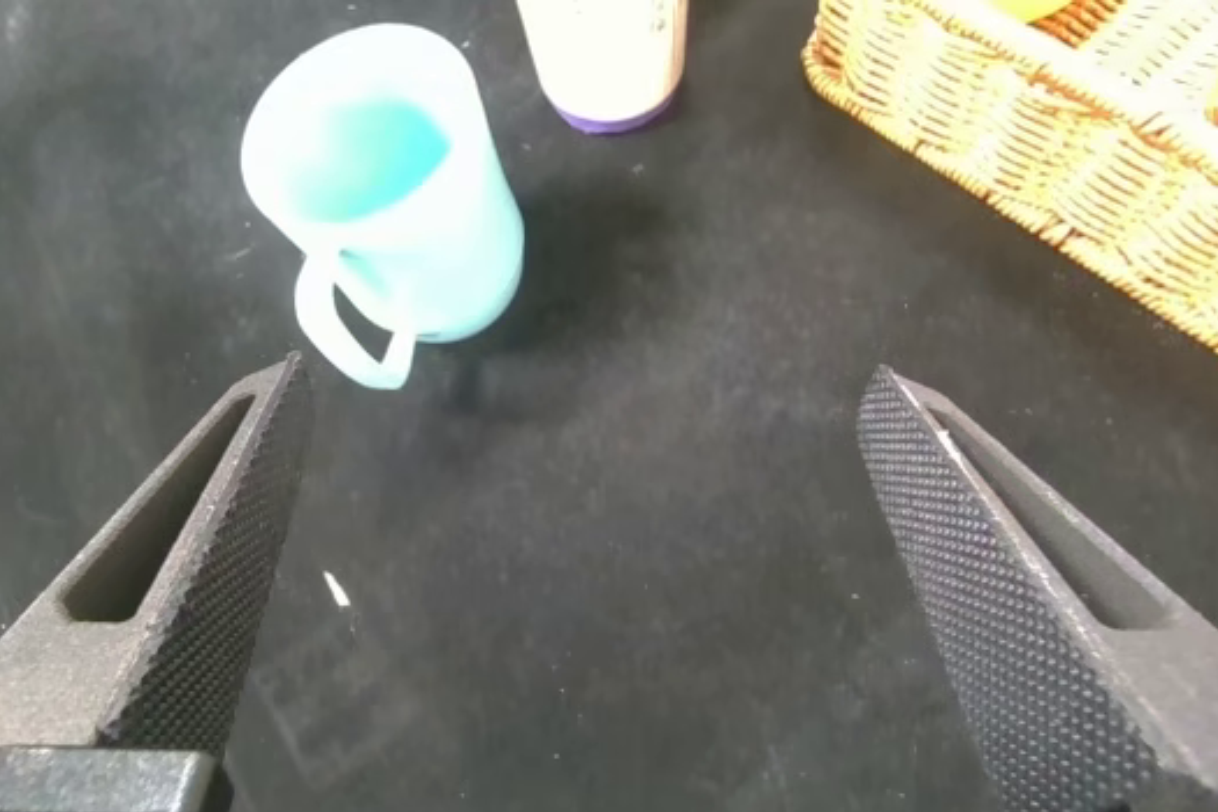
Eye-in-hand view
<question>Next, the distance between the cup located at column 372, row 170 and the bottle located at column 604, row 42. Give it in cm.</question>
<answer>approx. 10.2 cm</answer>
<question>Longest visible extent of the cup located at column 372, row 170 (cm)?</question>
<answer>approx. 10.7 cm</answer>
